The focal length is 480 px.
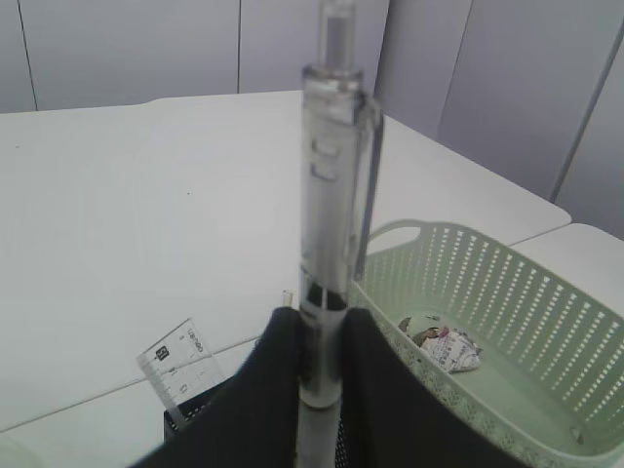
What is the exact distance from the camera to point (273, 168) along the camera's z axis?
0.679 meters

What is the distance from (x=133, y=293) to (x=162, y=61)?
653mm

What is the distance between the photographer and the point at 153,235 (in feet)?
1.665

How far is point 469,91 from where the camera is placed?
3.400ft

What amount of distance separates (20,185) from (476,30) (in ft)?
2.861

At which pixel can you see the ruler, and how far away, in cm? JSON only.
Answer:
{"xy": [180, 367], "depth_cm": 21.5}

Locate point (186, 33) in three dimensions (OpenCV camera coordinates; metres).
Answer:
(-0.246, -0.364, 0.944)

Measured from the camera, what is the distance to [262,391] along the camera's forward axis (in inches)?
3.20

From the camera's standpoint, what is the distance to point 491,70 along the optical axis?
0.972 m

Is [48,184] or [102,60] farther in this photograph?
[102,60]

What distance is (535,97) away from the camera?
0.886m

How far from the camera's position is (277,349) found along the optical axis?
0.096 m

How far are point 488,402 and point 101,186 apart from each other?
1.559ft

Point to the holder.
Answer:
(184, 420)

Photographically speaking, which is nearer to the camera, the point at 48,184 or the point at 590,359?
the point at 590,359

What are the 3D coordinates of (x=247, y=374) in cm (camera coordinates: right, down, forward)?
(-1.2, 2.8, 8.7)

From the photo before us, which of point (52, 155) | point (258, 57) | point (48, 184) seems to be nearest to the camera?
point (48, 184)

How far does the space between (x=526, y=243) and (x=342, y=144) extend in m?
0.568

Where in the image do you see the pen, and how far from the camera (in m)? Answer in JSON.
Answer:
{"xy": [332, 195], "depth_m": 0.089}

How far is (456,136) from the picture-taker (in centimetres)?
109.0
